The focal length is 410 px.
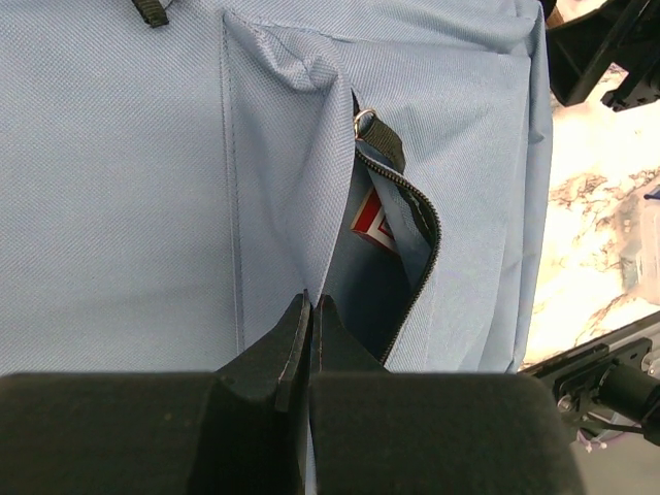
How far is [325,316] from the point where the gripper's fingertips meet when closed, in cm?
3.1

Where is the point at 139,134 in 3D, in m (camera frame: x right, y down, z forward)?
(-0.086, -0.052, 0.178)

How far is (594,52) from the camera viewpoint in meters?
0.285

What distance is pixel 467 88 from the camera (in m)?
0.214

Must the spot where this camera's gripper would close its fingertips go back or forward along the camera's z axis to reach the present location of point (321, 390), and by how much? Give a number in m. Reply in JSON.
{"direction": "back", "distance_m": 0.117}

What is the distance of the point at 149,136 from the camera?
0.588 ft

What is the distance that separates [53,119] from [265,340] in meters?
0.146

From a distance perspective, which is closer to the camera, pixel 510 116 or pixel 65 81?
pixel 65 81

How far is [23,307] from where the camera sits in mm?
184

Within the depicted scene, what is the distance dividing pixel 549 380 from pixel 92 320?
0.495m

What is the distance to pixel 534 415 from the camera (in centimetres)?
3.1

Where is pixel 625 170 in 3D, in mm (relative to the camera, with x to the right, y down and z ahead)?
(340, -95, 465)

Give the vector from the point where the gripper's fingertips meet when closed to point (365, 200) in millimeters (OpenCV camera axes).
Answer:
(22, -44, 48)

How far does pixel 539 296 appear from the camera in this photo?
1.474 ft

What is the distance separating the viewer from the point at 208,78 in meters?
0.177

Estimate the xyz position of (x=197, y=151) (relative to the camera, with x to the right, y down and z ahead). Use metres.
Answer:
(-0.063, -0.047, 0.186)

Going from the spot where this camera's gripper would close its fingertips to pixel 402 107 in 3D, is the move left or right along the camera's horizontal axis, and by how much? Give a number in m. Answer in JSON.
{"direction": "right", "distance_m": 0.039}

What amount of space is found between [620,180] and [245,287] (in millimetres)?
470

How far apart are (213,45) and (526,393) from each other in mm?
188

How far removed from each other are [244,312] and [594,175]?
423 mm

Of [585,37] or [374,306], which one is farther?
[585,37]

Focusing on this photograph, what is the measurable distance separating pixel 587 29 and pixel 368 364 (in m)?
0.327

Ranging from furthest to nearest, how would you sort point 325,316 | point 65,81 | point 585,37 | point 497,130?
1. point 585,37
2. point 497,130
3. point 65,81
4. point 325,316

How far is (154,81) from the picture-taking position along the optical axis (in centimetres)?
17.4

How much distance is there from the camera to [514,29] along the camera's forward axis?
0.244 metres

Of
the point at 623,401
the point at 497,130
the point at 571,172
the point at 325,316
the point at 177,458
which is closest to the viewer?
the point at 177,458
